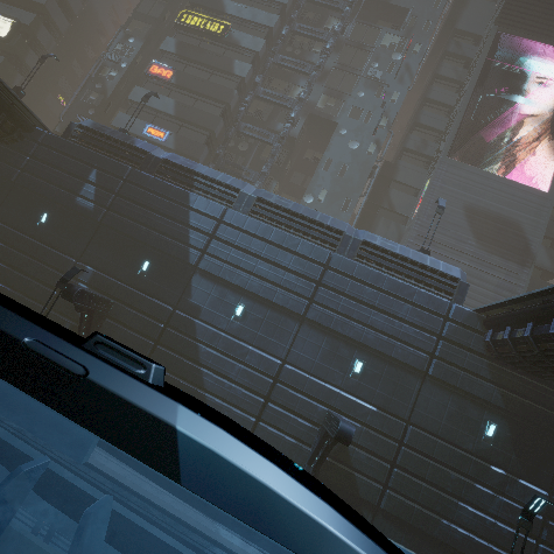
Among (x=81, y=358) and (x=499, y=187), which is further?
(x=499, y=187)

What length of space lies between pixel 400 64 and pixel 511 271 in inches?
835

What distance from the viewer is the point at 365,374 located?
58.7 feet

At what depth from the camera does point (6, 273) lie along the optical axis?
18629mm

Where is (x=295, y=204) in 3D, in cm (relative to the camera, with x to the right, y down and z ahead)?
(93, -400, 2060)

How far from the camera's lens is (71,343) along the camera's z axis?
75.0 inches

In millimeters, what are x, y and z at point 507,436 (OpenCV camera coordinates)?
(9859, 6876, 17376)

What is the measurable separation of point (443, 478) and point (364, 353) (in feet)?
19.2

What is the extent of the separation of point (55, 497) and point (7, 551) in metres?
8.74

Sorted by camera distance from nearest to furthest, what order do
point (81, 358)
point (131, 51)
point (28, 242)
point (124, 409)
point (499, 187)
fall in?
point (124, 409) → point (81, 358) → point (28, 242) → point (499, 187) → point (131, 51)

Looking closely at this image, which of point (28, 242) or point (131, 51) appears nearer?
point (28, 242)

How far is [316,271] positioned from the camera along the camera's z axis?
61.6 feet

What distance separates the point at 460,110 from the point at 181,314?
30356 millimetres

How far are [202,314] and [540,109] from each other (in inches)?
1912

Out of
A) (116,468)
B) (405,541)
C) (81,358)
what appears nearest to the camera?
(81,358)

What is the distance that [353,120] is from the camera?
35.2m

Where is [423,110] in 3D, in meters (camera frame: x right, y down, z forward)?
(14.05, -16.22, 37.14)

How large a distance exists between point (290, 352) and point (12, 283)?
588 inches

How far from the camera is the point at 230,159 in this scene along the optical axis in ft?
113

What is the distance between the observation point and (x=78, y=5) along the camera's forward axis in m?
41.5

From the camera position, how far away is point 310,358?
18030mm

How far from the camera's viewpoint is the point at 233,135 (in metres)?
34.9

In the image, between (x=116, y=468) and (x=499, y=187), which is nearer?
(x=116, y=468)
